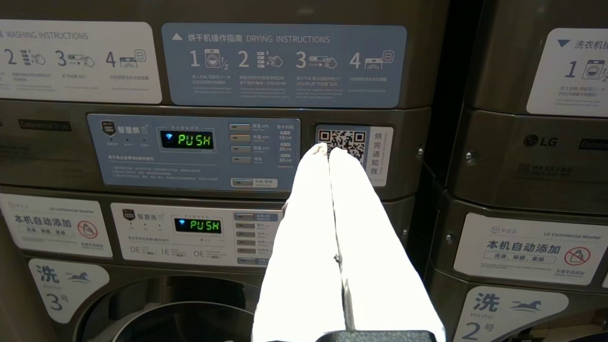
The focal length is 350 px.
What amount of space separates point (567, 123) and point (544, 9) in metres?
0.138

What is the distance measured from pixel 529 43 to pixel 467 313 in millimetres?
410

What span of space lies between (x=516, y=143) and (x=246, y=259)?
406mm

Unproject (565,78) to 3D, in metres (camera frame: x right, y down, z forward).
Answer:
(0.302, -0.107, 0.407)

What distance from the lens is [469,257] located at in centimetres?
52.3

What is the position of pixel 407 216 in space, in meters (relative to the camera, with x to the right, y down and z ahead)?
(0.155, 0.069, 0.525)

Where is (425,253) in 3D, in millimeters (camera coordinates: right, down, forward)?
(206, 140, 589)

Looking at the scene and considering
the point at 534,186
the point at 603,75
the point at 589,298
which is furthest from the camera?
the point at 589,298

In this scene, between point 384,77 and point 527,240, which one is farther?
point 527,240

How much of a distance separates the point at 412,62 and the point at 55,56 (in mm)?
437

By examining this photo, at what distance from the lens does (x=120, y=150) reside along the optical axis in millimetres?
466

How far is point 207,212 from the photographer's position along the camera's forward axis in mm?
499

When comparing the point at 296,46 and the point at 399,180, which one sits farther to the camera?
the point at 399,180

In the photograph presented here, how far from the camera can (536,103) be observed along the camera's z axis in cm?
42.2

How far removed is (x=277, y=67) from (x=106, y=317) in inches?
21.84

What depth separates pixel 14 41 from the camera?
0.422 meters

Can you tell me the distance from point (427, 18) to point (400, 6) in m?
0.037

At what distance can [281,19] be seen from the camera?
0.395 m

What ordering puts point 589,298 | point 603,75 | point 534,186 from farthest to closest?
point 589,298, point 534,186, point 603,75

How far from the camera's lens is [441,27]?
1.377 feet

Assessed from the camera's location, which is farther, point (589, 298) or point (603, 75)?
point (589, 298)

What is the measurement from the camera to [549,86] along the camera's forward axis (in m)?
0.413

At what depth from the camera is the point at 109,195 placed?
1.639ft
